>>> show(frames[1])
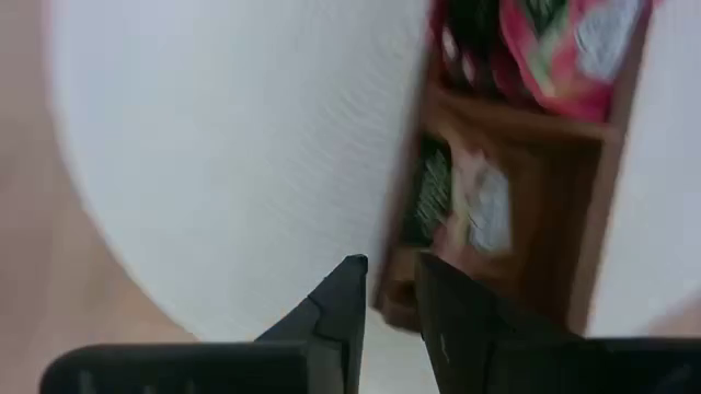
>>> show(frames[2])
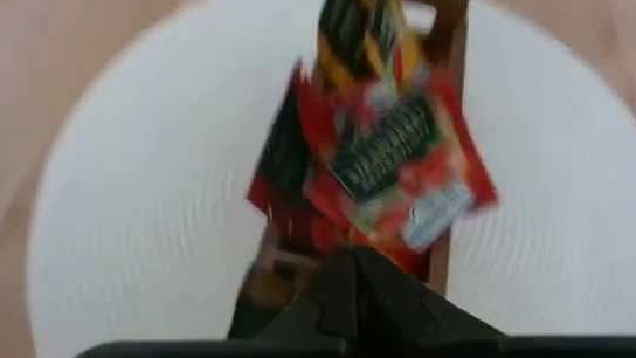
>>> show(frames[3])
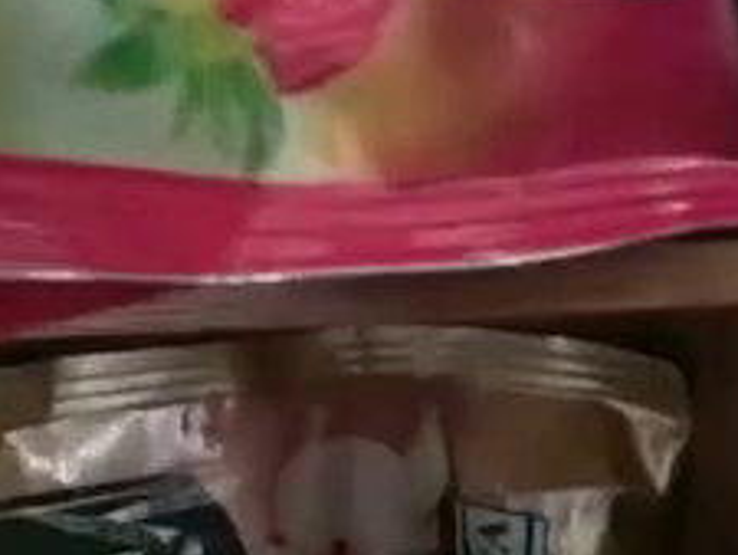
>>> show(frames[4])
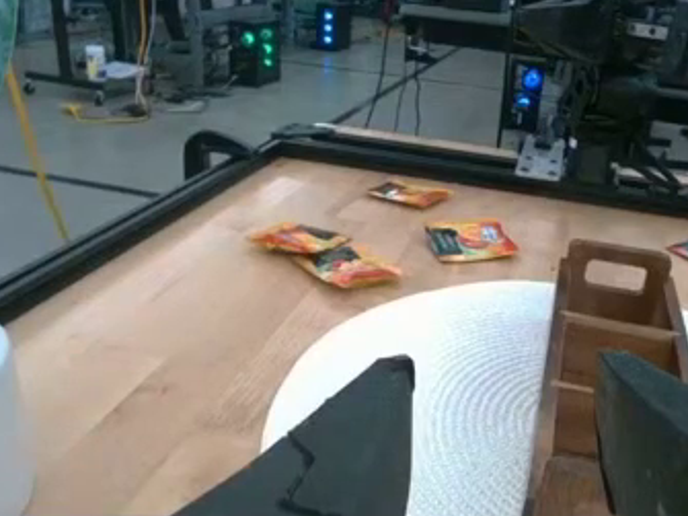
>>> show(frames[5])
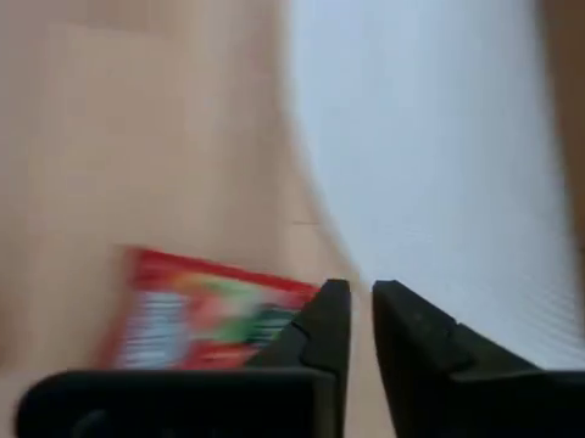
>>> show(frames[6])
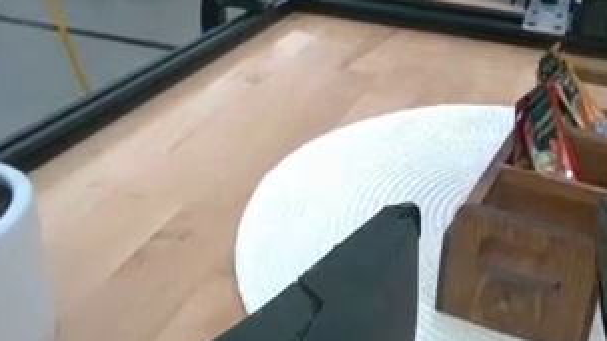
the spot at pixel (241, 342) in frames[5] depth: 15.0 cm.
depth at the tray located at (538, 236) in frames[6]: 29.7 cm.
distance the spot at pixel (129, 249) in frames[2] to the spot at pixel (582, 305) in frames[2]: 24.5 cm.
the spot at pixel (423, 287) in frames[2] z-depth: 7.6 cm.
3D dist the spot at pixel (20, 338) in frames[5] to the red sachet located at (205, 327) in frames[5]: 5.8 cm.
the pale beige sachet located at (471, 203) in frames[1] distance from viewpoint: 14.0 cm.
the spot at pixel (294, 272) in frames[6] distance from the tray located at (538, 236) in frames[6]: 14.5 cm.
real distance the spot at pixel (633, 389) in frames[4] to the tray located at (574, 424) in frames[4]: 26.1 cm.
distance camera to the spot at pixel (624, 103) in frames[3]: 7.7 cm.
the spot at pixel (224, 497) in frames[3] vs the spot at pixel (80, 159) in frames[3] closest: The spot at pixel (80, 159) in frames[3].
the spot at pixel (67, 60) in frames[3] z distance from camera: 6.7 cm.
